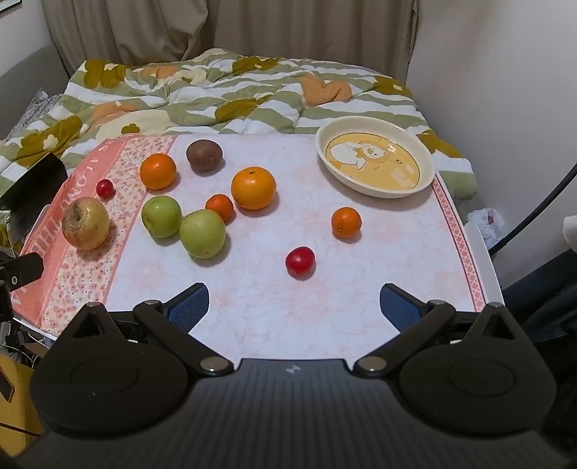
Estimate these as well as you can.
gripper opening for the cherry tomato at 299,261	3.3 centimeters
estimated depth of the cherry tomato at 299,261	28.7 centimeters
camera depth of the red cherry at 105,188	34.3 centimeters
